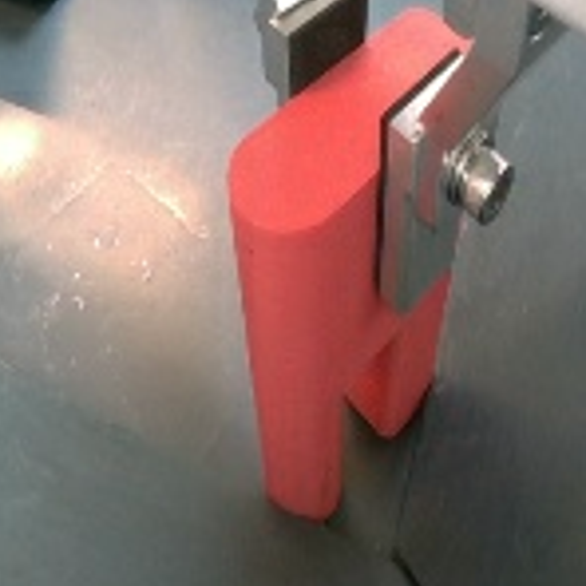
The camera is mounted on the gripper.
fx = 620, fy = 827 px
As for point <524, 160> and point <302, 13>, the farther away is point <524, 160>.
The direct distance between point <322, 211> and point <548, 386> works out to 8.6cm.
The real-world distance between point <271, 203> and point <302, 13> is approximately 3.5cm.
